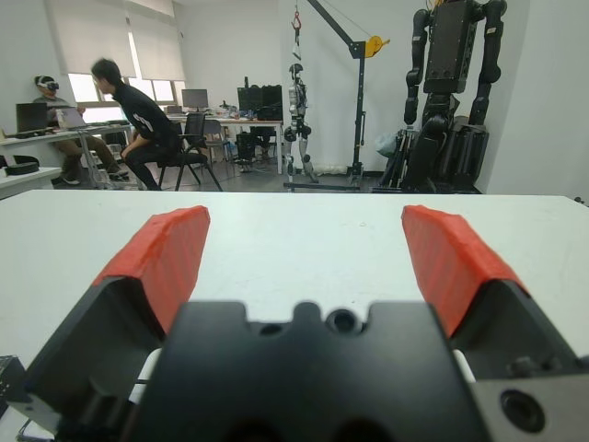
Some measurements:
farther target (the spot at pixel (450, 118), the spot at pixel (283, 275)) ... The spot at pixel (450, 118).
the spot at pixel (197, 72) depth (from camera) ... 12 ft.
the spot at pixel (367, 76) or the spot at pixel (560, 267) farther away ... The spot at pixel (367, 76).
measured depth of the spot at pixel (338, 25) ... 8 ft.
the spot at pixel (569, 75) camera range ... 5 ft.
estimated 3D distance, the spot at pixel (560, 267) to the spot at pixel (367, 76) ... 9 ft.
